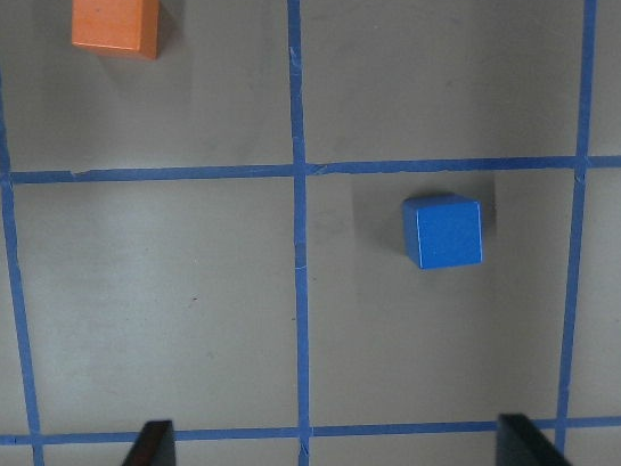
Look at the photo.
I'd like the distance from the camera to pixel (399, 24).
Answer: 0.426m
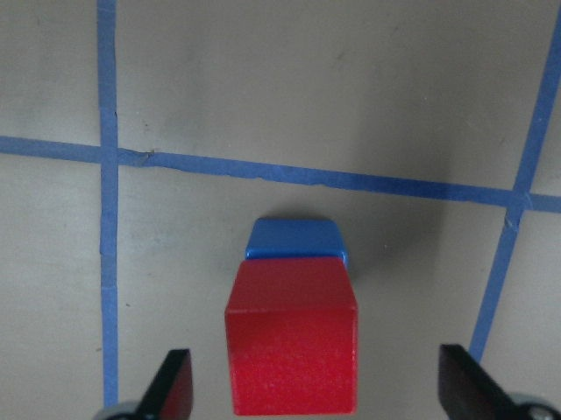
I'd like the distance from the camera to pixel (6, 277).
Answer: 0.254m
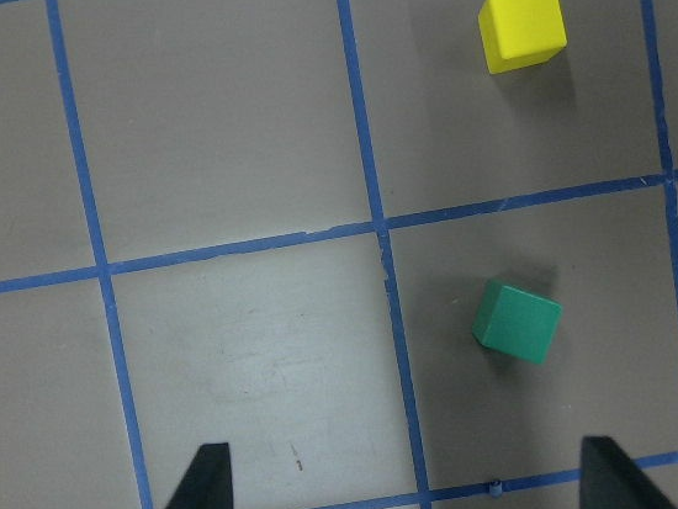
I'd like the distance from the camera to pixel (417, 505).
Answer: 0.495m
